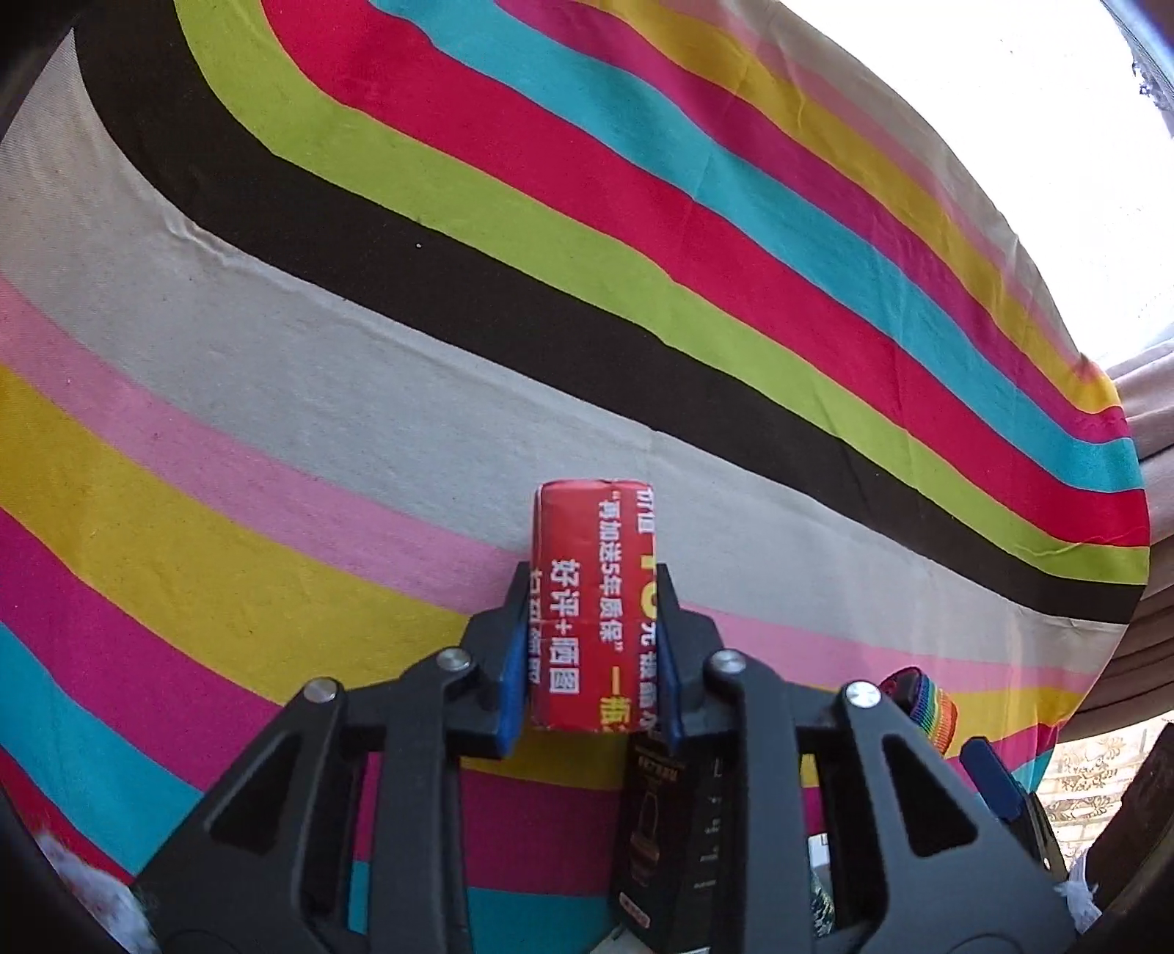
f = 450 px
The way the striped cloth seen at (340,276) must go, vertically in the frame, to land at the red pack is down.
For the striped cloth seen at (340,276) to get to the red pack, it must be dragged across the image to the right.
